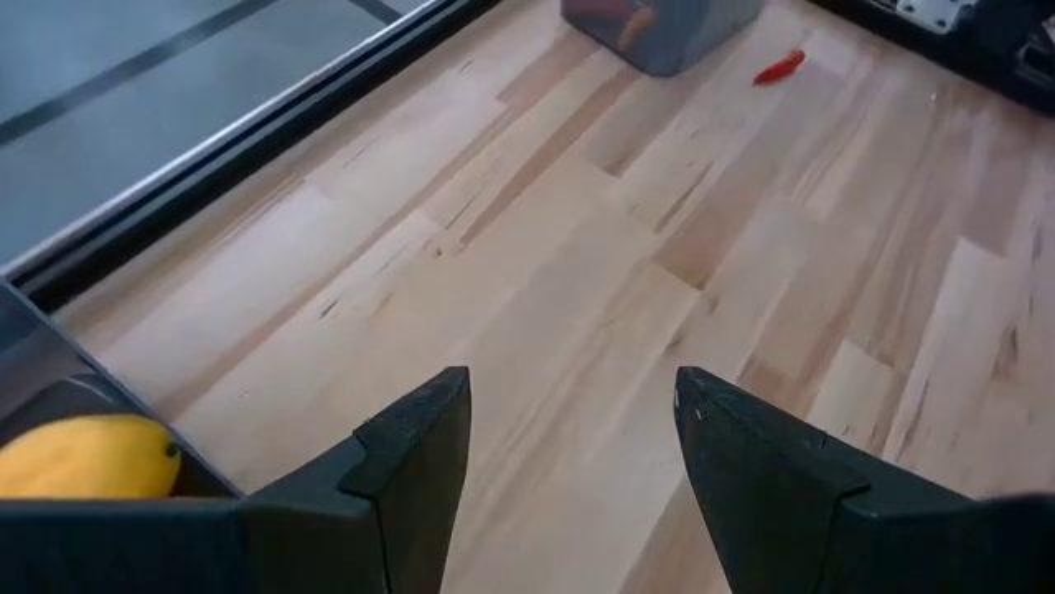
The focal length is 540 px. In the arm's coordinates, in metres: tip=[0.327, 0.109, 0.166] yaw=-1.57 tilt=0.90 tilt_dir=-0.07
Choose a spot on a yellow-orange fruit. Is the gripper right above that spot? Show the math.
Yellow-orange fruit: pixel (83, 459)
Spot straight below the gripper: (518, 530)
Error right in the image ≈ -0.175 m
Error up in the image ≈ 0.014 m
Image right, in the arm's axes = (cos(yaw), sin(yaw)) = (cos(-1.57), sin(-1.57)) = (0.001, -1.000)
Image up, in the arm's axes = (-sin(yaw), cos(yaw)) = (1.000, 0.001)
Move = error right * image right + error up * image up = -0.175 * (0.001, -1.000) + 0.014 * (1.000, 0.001) = (0.014, 0.175) m
New position = tip + move = (0.327, 0.109) + (0.014, 0.175) = (0.341, 0.284) m
Distance to move = sqrt(0.014^2 + 0.175^2) = 0.176 m
Lined up (within 0.02 m)? 0.176 >= 0.02, so no
